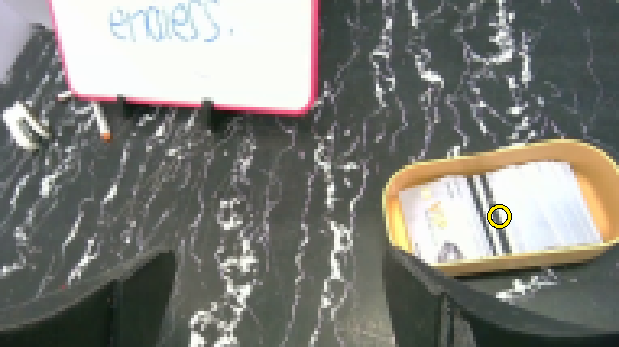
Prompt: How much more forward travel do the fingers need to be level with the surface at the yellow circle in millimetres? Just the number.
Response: 127

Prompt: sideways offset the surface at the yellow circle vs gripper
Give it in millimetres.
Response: right 193

